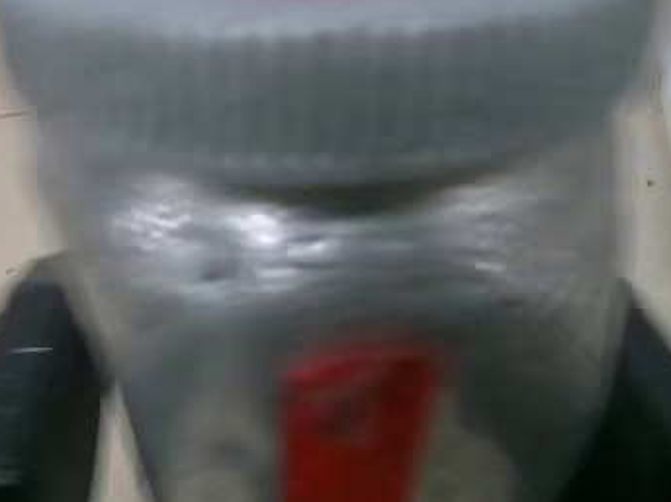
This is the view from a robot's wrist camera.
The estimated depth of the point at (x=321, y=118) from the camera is 5.8 centimeters.
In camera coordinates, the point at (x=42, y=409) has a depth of 6.4 centimeters.
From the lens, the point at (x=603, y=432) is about 7.2 centimeters away.
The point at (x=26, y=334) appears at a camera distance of 6.9 centimeters.
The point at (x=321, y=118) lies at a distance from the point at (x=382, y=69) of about 0.6 centimeters.
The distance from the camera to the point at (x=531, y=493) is 6.9 centimeters.
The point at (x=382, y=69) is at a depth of 5.9 centimeters.
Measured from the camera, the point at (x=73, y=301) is 7.3 centimeters away.
